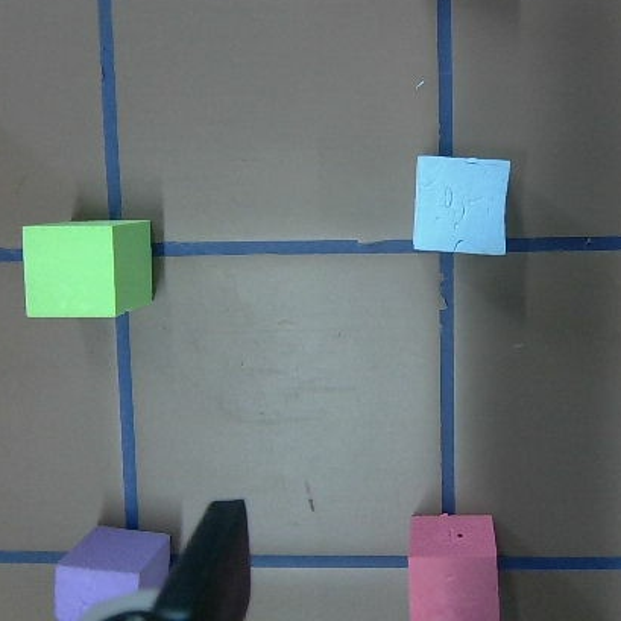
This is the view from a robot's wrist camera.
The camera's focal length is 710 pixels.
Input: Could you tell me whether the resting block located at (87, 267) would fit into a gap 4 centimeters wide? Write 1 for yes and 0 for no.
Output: 0
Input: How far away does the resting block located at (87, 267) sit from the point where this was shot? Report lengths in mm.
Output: 452
